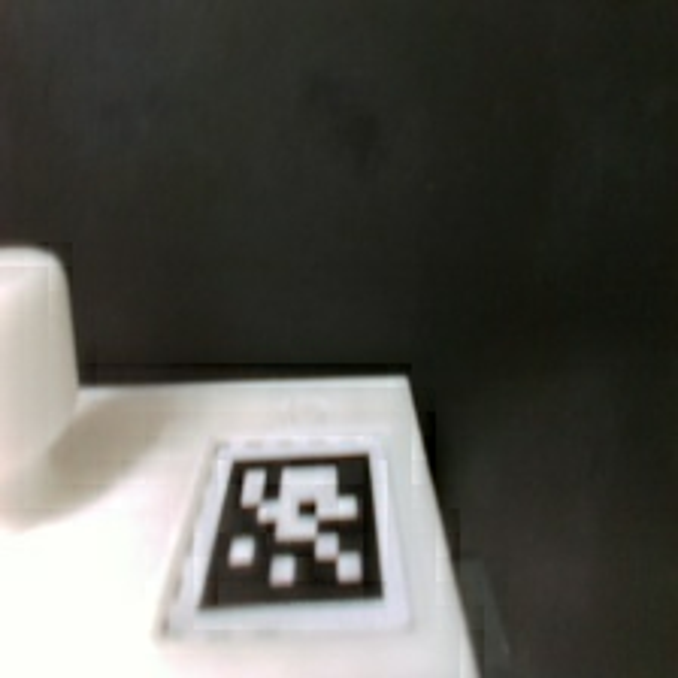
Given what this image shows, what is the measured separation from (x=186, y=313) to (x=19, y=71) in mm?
36

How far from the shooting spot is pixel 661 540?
9.3cm

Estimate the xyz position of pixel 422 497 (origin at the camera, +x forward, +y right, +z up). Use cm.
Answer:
(6.5, 1.1, -1.3)

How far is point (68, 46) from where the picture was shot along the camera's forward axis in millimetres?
82

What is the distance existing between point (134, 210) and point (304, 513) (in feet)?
0.15

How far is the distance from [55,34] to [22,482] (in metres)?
0.04

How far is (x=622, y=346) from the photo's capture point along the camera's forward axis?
8.8 centimetres

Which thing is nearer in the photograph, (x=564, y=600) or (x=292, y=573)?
(x=292, y=573)

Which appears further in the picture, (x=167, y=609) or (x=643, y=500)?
(x=643, y=500)

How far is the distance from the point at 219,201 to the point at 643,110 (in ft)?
0.24

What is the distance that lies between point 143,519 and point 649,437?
8.8cm

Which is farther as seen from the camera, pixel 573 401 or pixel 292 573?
pixel 573 401

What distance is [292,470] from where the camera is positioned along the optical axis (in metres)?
0.07

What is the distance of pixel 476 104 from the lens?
82 mm

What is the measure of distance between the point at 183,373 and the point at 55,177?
2.9 centimetres

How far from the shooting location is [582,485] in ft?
0.30

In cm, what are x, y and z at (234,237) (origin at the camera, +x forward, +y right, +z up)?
(8.6, -2.0, 1.0)

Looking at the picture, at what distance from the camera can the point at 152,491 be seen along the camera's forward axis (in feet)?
0.22

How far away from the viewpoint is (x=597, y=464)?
3.59 inches

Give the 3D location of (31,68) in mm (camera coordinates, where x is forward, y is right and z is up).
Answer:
(83, -54, 26)

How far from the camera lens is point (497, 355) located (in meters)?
0.09
